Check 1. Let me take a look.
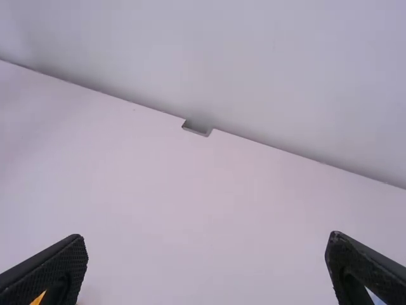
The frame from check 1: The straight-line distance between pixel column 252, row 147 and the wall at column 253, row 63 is 6.5 in.
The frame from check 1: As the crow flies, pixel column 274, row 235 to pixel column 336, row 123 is 9.0 in.
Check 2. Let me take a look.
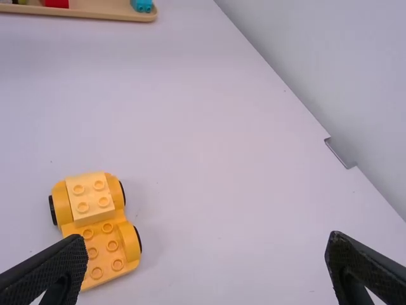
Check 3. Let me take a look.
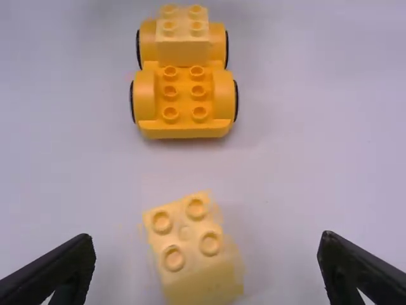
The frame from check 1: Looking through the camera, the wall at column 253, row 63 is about 17.0 in away.
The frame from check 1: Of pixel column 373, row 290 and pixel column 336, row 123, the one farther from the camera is pixel column 336, row 123.
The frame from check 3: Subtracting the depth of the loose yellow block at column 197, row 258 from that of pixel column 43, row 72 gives 3.1 in.
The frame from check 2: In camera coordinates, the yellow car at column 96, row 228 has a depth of 8.2 in.
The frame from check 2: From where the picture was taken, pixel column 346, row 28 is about 16.6 in away.
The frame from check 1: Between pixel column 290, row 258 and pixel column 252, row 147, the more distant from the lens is pixel column 252, row 147.
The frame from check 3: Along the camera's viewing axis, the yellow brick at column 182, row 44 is 5.6 in out.
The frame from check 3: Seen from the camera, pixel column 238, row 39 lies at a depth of 8.1 in.
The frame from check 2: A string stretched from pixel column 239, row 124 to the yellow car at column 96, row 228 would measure 10.0 in.
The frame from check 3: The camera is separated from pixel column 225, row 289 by 4.1 in.
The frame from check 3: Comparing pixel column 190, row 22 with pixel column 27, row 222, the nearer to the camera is pixel column 27, row 222.
